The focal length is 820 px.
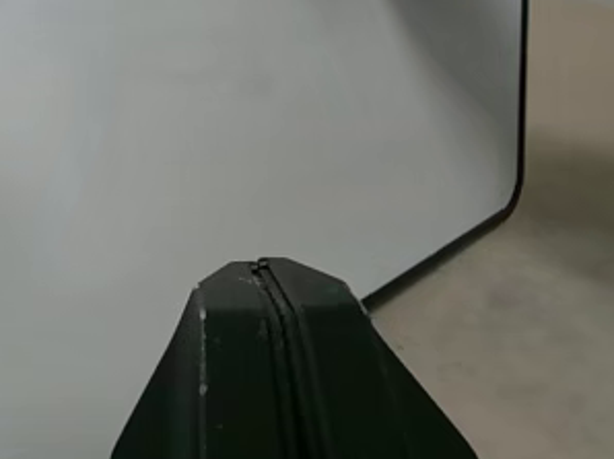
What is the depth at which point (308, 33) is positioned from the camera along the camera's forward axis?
0.183 m

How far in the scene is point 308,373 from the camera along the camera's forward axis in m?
0.070

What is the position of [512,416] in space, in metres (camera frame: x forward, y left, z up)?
(0.194, -0.046, -0.043)

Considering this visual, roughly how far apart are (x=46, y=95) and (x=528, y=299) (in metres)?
0.155

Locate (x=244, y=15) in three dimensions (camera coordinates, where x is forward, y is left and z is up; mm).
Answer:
(166, 13, 44)

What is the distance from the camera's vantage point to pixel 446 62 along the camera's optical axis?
235 millimetres

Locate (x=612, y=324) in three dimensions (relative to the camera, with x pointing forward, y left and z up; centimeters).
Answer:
(23.2, -8.0, -2.5)

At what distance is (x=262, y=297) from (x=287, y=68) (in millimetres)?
107

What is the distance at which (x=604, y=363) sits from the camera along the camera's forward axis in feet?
0.709

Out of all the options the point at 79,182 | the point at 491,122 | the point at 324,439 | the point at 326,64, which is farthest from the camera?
the point at 491,122

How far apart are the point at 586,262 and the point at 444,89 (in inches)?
2.77

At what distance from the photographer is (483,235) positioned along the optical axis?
268 mm

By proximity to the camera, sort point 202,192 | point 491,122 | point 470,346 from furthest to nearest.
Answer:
1. point 491,122
2. point 470,346
3. point 202,192

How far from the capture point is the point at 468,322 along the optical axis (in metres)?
0.225

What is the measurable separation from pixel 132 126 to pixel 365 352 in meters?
0.087

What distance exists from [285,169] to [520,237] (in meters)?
0.111

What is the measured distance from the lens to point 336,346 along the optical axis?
0.074 metres

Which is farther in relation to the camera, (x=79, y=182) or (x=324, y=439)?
(x=79, y=182)

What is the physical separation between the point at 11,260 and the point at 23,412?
0.029 meters

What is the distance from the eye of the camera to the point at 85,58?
0.136 metres

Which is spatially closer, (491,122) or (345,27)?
(345,27)

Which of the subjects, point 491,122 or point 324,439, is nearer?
point 324,439

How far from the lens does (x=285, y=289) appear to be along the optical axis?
0.271 ft
